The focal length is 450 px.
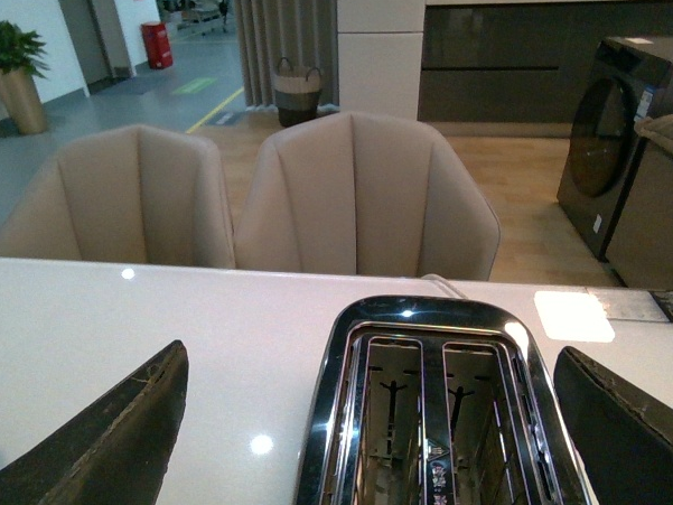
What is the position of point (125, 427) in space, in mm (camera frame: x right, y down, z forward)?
(-35, 29, 73)

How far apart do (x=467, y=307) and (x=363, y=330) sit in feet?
0.28

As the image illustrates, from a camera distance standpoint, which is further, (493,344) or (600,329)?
(600,329)

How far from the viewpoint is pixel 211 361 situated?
22.45 inches

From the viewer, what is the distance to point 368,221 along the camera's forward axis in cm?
91.4

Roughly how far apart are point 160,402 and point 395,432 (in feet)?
1.08

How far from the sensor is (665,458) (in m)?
0.07

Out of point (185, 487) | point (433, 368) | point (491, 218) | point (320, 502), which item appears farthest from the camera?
point (491, 218)

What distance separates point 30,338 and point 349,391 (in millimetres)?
539

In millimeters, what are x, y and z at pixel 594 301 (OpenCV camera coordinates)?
(379, 73, 653)

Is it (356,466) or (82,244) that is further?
(82,244)

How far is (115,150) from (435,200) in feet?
2.08

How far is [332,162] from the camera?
87.8 centimetres

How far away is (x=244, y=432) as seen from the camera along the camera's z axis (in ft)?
1.57

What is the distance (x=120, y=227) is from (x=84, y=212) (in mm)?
74

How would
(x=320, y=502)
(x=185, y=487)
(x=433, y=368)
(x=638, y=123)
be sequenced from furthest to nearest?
1. (x=638, y=123)
2. (x=185, y=487)
3. (x=433, y=368)
4. (x=320, y=502)

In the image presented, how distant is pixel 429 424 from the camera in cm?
26.3

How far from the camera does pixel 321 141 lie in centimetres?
86.6

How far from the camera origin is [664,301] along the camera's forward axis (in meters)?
0.64

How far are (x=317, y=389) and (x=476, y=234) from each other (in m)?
0.61

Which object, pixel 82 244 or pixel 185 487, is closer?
pixel 185 487

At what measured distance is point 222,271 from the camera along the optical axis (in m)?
0.75

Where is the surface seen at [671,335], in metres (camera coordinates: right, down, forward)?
(0.448, 0.111, 0.593)
